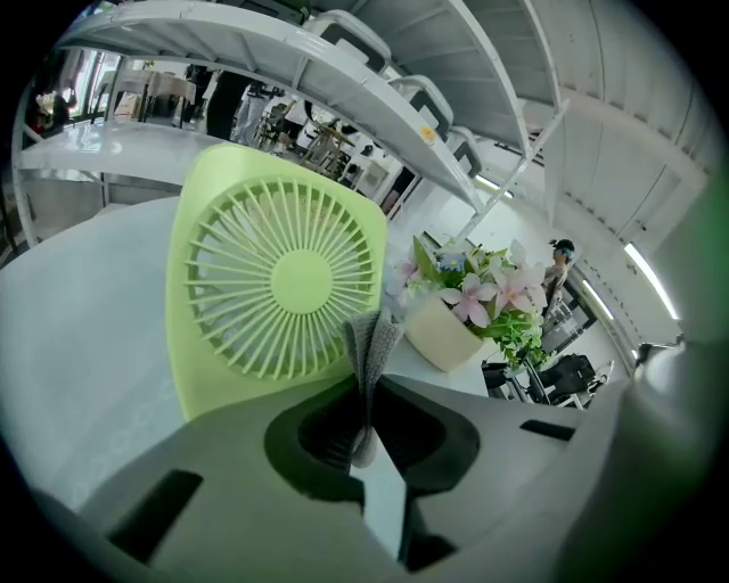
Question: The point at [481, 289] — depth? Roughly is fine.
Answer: 0.19 metres

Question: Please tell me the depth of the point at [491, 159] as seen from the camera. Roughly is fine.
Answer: 2.95 metres

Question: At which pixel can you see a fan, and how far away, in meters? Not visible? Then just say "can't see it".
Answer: [273, 284], 0.08 metres

